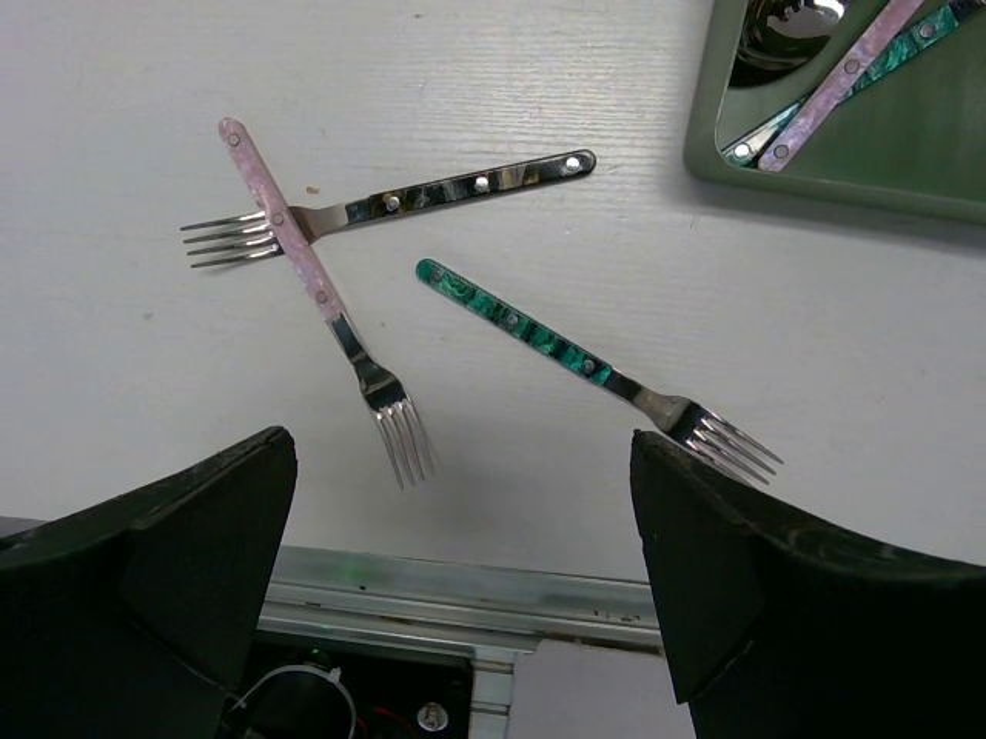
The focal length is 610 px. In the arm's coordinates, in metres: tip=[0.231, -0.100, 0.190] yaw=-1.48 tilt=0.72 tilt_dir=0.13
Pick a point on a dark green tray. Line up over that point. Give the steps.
Dark green tray: at (902, 147)
Where the gripper would land: (488, 351)
Gap right in the picture ≈ 0.203 m
Gap up in the picture ≈ 0.103 m
Picture right, in the arm's axes = (cos(yaw), sin(yaw)) = (cos(-1.48), sin(-1.48)) = (0.091, -0.996)
Picture up, in the arm's axes = (-sin(yaw), cos(yaw)) = (0.996, 0.091)
Move = gap right × picture right + gap up × picture up = 0.203 × (0.091, -0.996) + 0.103 × (0.996, 0.091) = (0.121, -0.193) m
Target = tip + move = (0.231, -0.100) + (0.121, -0.193) = (0.352, -0.293) m
Length of the move = √(0.121² + (-0.193)²) = 0.228 m
Lined up before moving (within 0.02 m)? 0.228 ≥ 0.02, so no
